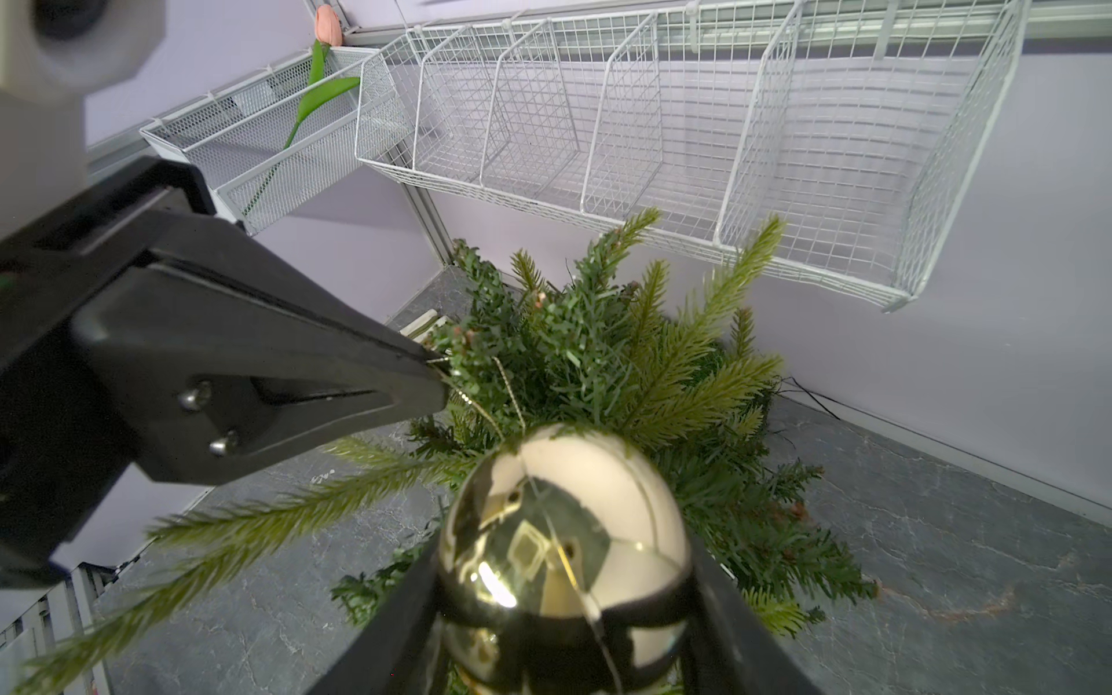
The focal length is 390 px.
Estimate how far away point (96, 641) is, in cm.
10.3
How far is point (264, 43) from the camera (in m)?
0.535
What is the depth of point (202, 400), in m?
0.091
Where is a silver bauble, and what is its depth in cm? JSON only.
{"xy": [530, 624], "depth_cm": 6.4}
